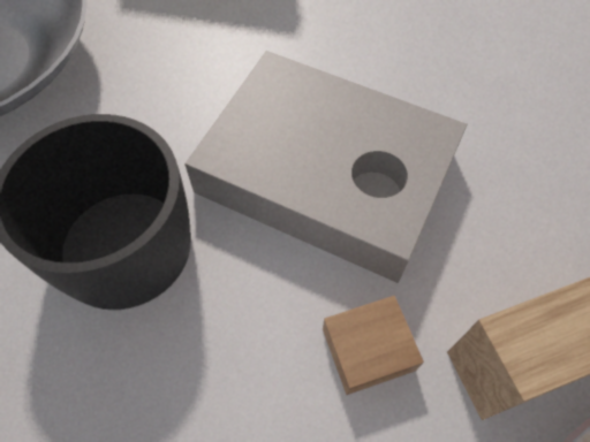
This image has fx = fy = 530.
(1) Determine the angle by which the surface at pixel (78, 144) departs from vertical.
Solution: 2°
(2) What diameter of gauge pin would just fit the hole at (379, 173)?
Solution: 32 mm
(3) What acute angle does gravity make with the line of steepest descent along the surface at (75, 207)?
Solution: 9°
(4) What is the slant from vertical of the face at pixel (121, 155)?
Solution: 4°
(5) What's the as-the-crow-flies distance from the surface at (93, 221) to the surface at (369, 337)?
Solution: 174 mm
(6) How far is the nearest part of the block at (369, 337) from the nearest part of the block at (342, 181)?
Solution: 16 mm
